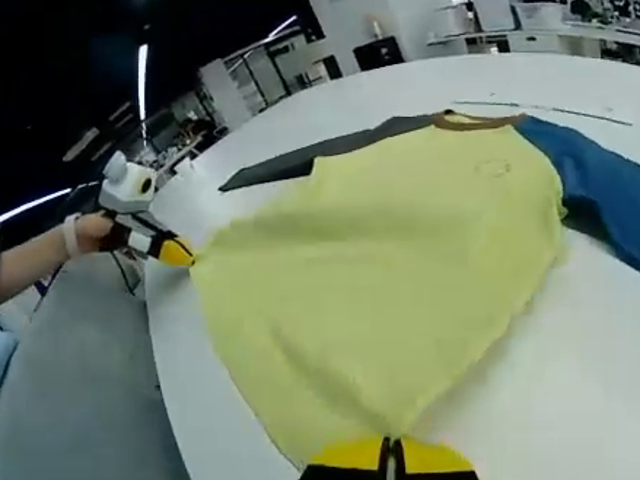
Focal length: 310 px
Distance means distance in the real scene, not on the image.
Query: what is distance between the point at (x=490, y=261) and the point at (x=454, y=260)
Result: Around 2 cm.
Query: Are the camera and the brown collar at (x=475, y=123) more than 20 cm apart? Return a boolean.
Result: True
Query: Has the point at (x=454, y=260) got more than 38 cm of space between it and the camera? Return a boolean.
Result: False
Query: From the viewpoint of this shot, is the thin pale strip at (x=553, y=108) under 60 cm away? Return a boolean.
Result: True
